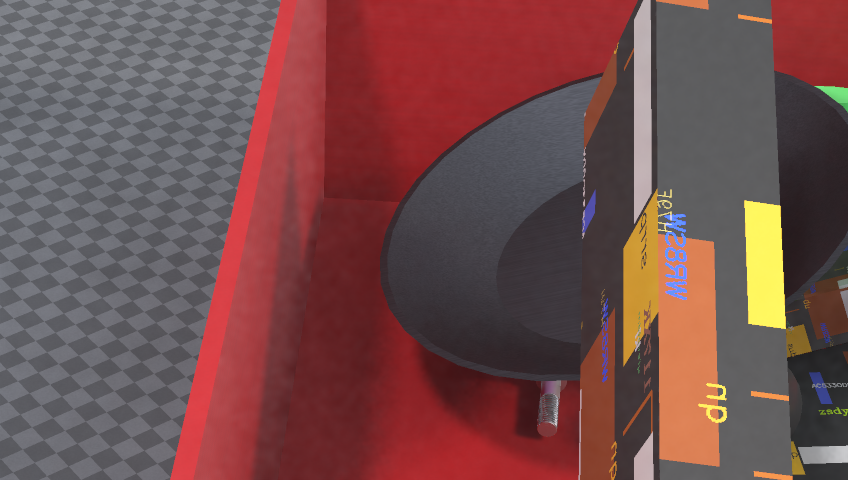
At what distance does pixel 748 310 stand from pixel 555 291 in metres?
0.176

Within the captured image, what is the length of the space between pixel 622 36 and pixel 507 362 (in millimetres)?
121

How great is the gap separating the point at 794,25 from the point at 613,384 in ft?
0.932

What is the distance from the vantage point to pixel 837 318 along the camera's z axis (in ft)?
2.459

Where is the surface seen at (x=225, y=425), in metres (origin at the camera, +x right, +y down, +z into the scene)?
(-0.055, 0.052, 0.534)

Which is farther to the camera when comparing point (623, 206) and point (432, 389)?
point (432, 389)

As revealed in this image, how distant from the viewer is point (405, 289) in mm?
713

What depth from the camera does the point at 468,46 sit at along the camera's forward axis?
822 mm

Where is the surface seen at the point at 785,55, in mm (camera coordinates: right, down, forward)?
(154, -79, 816)

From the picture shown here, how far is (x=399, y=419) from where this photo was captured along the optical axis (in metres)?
0.748

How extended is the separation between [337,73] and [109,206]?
0.402ft

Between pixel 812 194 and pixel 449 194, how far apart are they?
0.473 ft

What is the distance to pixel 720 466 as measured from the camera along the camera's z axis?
51.7cm

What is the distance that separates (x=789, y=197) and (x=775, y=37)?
125 mm

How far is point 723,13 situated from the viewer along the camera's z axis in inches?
23.41

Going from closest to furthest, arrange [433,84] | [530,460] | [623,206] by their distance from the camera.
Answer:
[623,206]
[530,460]
[433,84]

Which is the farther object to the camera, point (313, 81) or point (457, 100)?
point (457, 100)

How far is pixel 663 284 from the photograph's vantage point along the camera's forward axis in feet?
1.779

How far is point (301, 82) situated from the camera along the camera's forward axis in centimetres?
71.3

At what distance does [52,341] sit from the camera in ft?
2.569

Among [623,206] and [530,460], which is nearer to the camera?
[623,206]

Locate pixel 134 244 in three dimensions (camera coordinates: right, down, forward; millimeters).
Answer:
(-127, 2, 840)

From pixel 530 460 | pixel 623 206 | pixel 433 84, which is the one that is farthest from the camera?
pixel 433 84
